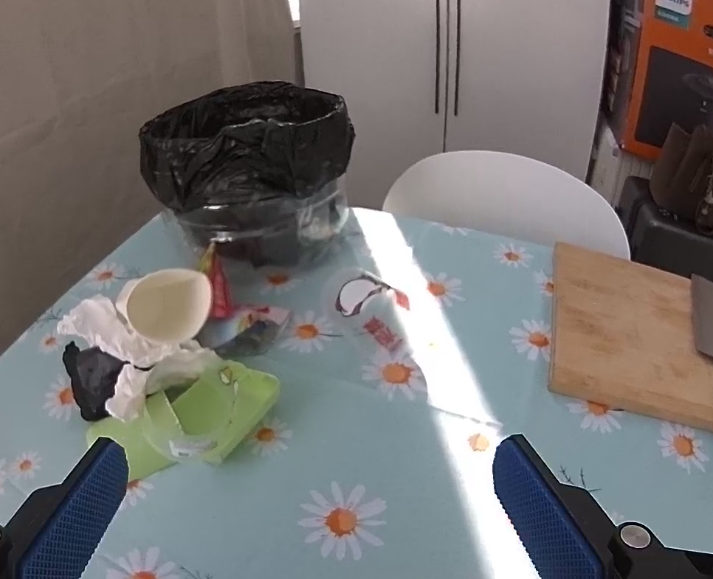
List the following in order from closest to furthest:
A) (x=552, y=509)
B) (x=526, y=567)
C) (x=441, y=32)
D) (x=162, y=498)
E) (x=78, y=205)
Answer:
(x=552, y=509)
(x=526, y=567)
(x=162, y=498)
(x=78, y=205)
(x=441, y=32)

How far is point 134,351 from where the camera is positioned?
1.173 feet

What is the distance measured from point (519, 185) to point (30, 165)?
0.793m

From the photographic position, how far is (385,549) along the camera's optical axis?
288 millimetres

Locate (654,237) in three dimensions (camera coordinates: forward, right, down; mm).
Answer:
(887, 695, -127)

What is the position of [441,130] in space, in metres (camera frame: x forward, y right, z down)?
(1.433, 0.291, -0.528)

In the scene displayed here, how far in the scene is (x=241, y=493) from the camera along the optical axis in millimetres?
320

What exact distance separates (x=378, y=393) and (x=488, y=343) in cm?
13.1

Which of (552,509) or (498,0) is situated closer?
(552,509)

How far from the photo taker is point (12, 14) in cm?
47.4

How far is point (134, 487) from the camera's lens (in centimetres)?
31.6

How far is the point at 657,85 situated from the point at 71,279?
4.587 feet

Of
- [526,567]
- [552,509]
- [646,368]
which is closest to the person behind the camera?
[552,509]

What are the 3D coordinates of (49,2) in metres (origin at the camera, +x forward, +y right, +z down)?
(0.531, -0.504, -0.511)

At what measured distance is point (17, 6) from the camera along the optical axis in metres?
0.476

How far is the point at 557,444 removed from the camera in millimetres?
353

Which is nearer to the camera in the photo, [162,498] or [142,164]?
[162,498]

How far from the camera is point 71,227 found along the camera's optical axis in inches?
28.39

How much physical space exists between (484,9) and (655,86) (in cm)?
55.2

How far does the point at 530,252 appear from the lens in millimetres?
579

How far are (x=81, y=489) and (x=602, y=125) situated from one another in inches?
60.92

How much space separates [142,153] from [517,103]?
1203 mm

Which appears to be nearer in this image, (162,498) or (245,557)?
(245,557)
